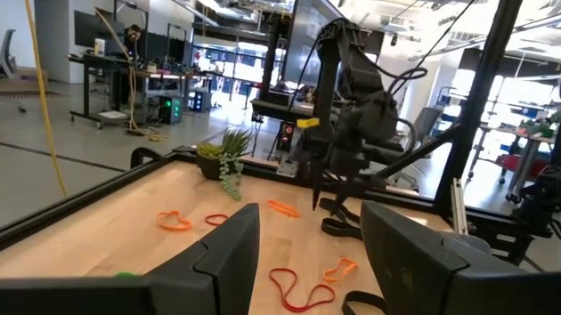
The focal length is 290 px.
Q1. Which is closer: the spot at 357,148, the spot at 549,30?
A1. the spot at 357,148

Q2. Pick the nearer of the spot at 276,20 and the spot at 481,215.
A2. the spot at 481,215

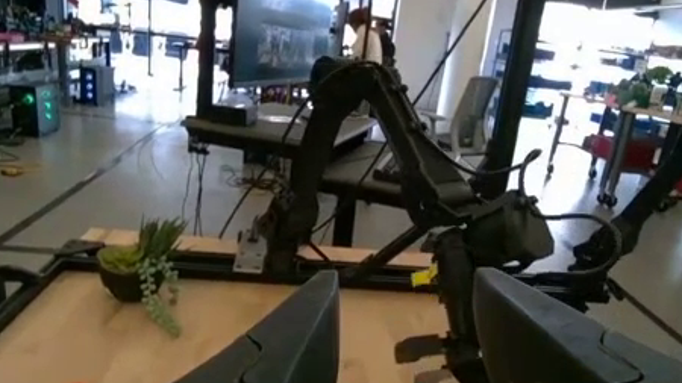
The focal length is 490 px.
Q3. Which is closer: the spot at 188,209, the spot at 252,114?
A3. the spot at 252,114

Q4. Pick the nearer of the spot at 628,149 and the spot at 244,362.
A4. the spot at 244,362

